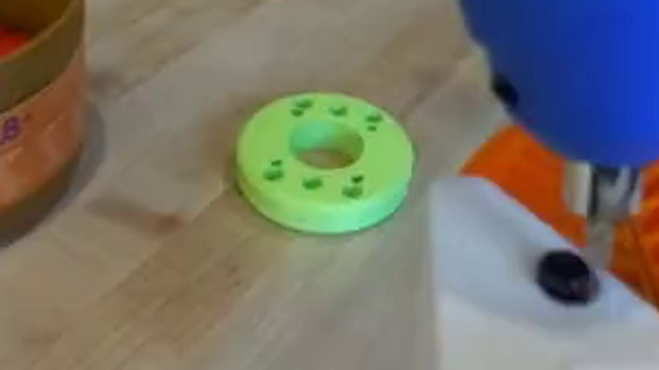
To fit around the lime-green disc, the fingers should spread 8.5 centimeters.
